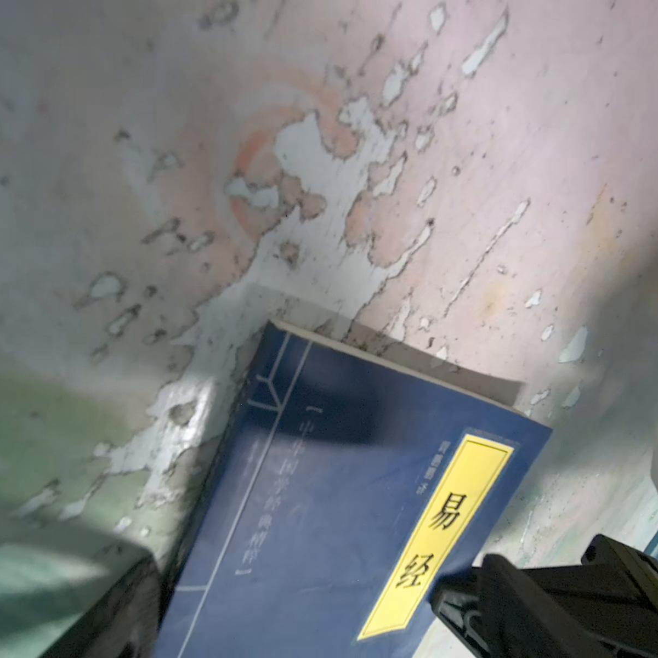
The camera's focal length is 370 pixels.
**Question:** Is 'go right' good advice for getting the gripper to the yellow title label @ <480, 458>, judging by the camera view?
**Answer:** yes

**Question:** Suppose a check flags an error unless the yellow title label @ <480, 458> sits right of the gripper from the camera's view. Would the check pass?
**Answer:** yes

